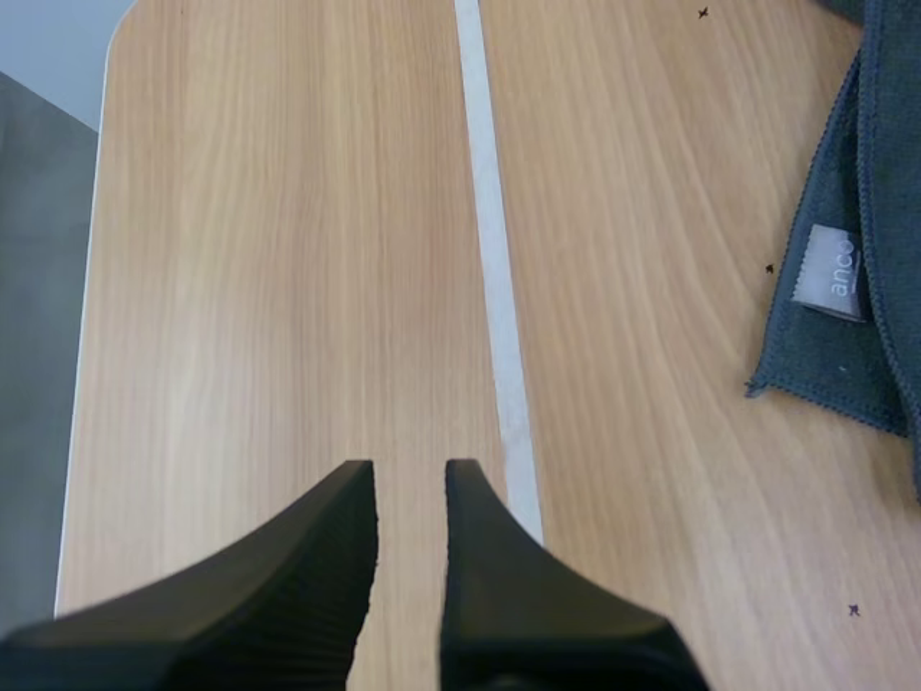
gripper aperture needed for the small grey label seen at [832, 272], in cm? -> 2.0 centimetres
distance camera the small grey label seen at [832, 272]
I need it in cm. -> 19.8 centimetres
